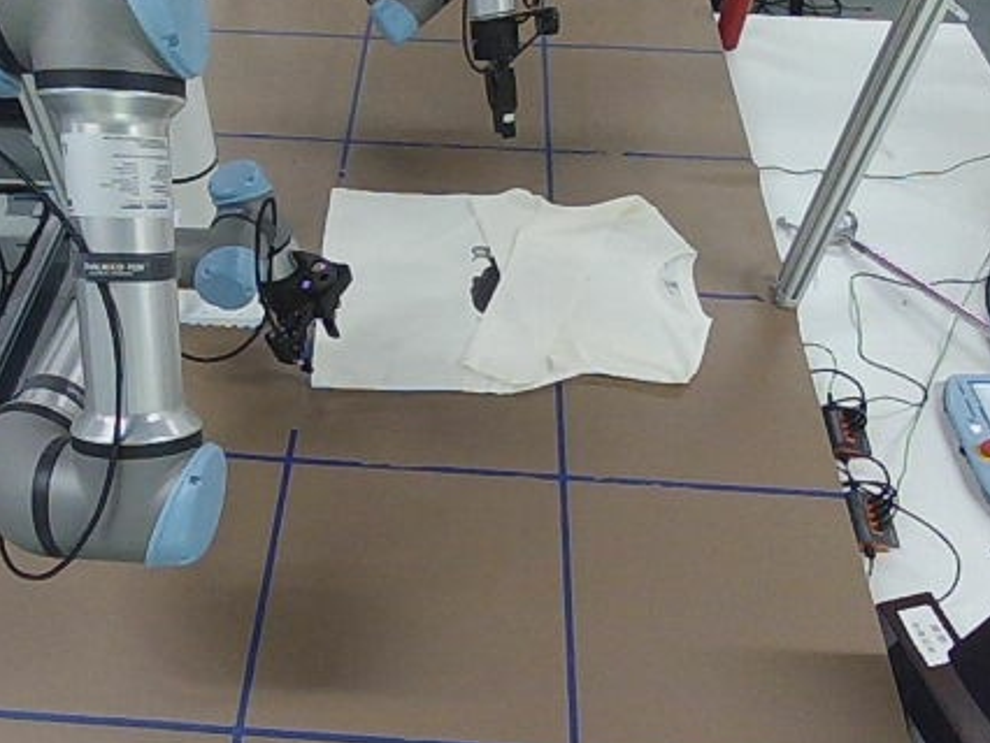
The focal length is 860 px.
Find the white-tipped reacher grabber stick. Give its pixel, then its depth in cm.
(849, 228), 169.6 cm
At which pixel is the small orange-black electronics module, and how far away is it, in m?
(847, 428), 1.382 m
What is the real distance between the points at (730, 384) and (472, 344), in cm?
40.9
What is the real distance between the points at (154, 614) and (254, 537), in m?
0.17
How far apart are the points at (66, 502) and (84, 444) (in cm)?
5.6
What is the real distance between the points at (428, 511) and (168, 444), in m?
0.52
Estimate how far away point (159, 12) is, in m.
0.62
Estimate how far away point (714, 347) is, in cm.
139.1
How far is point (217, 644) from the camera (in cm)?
108.6
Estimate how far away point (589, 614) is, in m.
1.12
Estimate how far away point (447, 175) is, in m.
1.65
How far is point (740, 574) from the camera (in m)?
1.15
